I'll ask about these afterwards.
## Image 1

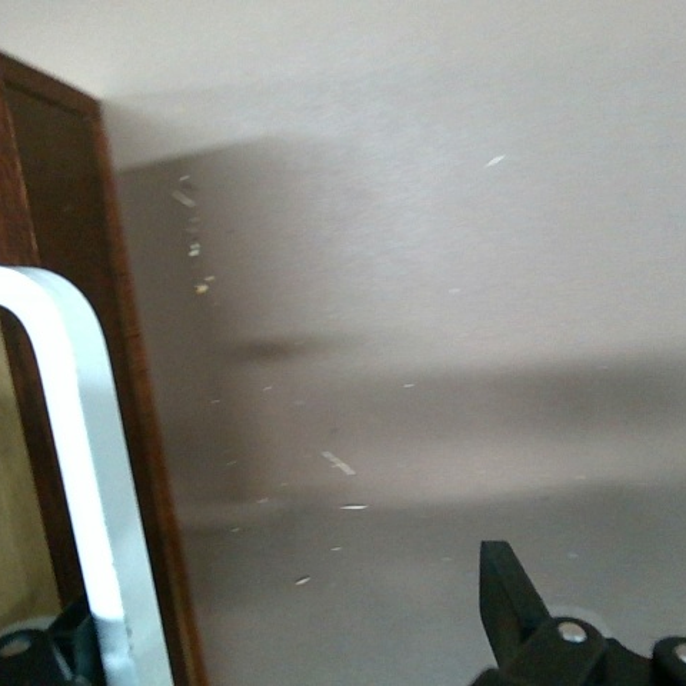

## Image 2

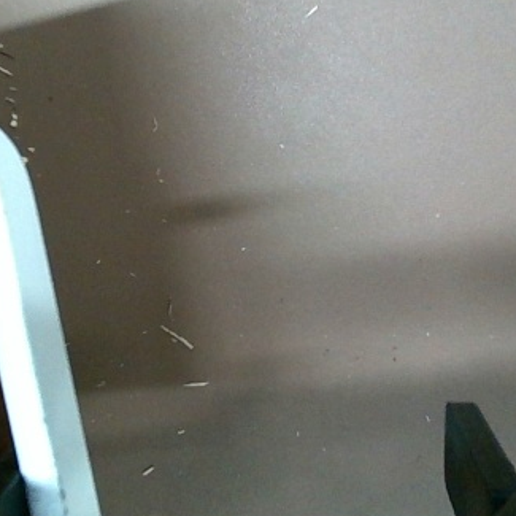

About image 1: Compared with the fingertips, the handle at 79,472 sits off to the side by 0.045 metres to the left.
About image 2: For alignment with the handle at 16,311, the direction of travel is left.
